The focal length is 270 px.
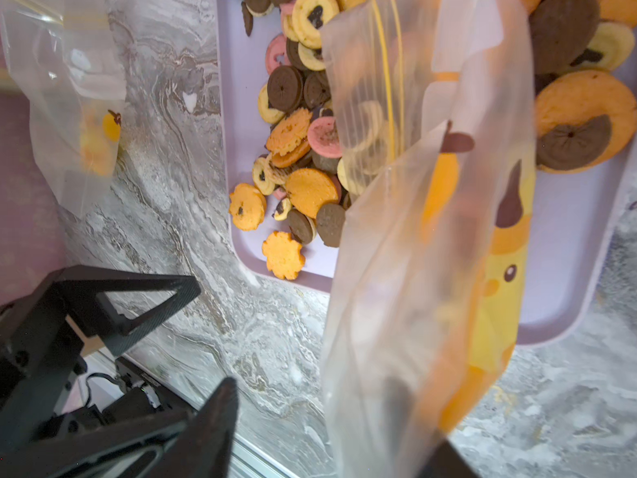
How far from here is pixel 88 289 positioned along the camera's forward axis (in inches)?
6.66

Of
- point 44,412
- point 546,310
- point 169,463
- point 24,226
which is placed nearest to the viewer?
point 169,463

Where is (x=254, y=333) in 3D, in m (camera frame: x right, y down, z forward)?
(-0.074, 0.101, 0.313)

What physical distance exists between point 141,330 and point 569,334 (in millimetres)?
286

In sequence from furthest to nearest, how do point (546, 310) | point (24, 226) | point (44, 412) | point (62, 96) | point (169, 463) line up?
point (24, 226) → point (62, 96) → point (546, 310) → point (44, 412) → point (169, 463)

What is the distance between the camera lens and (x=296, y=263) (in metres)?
0.243

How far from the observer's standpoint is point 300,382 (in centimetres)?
29.7

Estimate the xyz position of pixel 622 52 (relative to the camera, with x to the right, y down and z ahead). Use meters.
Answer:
(0.136, -0.078, 0.128)

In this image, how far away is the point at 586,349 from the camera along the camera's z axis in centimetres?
17.8

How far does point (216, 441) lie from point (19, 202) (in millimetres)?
669

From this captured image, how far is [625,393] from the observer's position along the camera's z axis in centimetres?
17.5

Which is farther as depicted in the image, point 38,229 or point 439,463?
point 38,229

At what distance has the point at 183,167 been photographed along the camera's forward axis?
303 mm

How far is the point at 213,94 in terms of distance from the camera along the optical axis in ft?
0.857

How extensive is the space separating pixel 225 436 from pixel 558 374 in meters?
0.214

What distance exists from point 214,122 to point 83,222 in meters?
0.348

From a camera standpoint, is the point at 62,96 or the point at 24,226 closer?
the point at 62,96

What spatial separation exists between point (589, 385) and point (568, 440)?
0.042m

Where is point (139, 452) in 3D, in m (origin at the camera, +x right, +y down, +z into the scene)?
(-0.069, 0.077, 0.103)

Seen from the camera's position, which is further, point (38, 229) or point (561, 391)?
point (38, 229)

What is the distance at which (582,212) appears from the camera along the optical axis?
6.32 inches

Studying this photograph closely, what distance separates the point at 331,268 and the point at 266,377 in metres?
0.166

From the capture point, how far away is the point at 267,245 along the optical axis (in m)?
0.252
